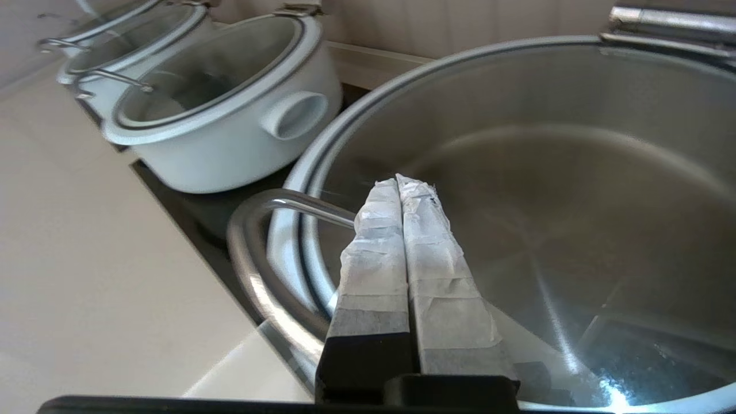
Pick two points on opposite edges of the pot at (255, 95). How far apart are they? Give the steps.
Physical size ≈ 28.7 cm
Edges: (140, 156), (329, 58)
Size in pixels = √((329 - 140)² + (156 - 58)²) = 213 px
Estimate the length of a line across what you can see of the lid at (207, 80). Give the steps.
Physical size ≈ 31.9 cm
Edges: (105, 132), (318, 25)
Size in pixels = √((318 - 105)² + (132 - 25)²) = 238 px
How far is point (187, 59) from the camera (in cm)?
59.7
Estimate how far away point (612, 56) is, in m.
0.273
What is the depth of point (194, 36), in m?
0.736
